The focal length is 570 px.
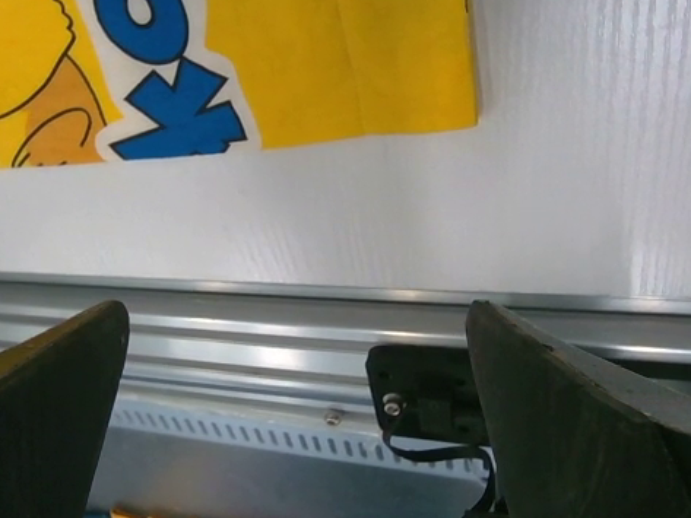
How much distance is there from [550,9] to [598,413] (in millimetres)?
149

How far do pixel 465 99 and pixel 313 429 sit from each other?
0.817 ft

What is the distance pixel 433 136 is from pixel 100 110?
15.2 centimetres

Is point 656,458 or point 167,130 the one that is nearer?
point 656,458

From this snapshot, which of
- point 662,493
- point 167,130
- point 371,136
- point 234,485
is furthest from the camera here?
point 234,485

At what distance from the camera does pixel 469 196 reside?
24.3 centimetres

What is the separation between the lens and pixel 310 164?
25.0cm

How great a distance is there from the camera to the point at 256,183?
0.264 meters

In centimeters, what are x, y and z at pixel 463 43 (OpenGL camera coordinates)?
(4.1, 7.6, -19.9)

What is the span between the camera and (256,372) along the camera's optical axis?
1.197 feet

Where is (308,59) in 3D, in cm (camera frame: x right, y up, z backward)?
(-1.4, 7.7, -21.6)

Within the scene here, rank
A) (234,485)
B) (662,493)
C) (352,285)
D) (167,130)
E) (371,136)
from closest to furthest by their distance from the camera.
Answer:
(662,493)
(371,136)
(167,130)
(352,285)
(234,485)

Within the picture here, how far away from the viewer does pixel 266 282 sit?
307 mm

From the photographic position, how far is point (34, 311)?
0.380 meters

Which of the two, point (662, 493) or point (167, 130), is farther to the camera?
point (167, 130)

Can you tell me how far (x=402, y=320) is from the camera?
11.89 inches

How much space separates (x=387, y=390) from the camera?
33.3 centimetres

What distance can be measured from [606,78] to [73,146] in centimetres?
23.7

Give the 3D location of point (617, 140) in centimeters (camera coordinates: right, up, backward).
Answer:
(9.9, 4.4, -21.3)

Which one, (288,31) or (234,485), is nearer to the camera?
(288,31)

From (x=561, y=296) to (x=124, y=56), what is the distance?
8.69 inches

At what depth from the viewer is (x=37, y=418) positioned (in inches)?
3.82

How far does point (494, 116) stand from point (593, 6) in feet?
0.160
